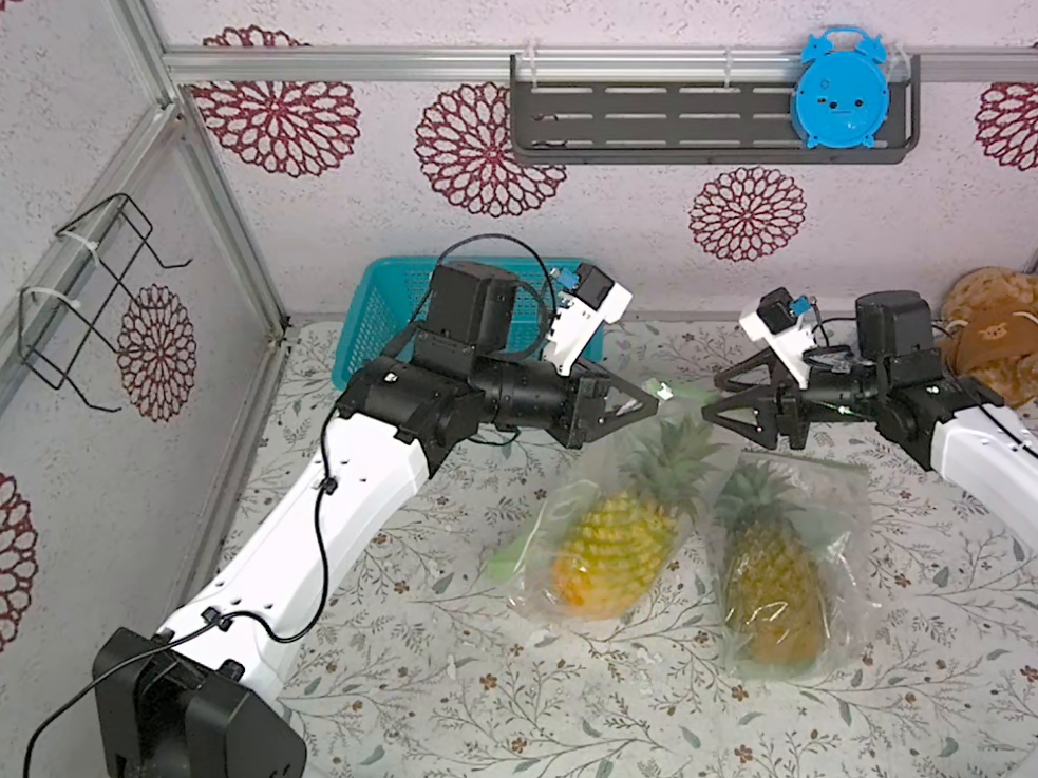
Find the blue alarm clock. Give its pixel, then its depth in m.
(840, 93), 0.904 m
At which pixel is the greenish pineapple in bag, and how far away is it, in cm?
(775, 565), 85.6 cm
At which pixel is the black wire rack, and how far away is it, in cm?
(70, 316), 76.4 cm
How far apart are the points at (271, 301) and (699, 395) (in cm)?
77.3
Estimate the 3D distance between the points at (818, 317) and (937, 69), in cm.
42.9
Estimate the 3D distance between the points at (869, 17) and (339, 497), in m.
0.81
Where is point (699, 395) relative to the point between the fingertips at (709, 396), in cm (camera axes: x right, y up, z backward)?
-1.2, 0.1, 2.1
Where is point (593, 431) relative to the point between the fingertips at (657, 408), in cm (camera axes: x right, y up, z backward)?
-5.6, -1.9, 4.4
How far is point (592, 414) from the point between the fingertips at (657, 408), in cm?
9.4
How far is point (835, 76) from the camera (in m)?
0.90
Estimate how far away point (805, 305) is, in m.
0.72
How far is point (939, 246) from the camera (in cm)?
118.0
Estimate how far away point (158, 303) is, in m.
0.98
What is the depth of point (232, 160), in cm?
106.1
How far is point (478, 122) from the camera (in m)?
1.02
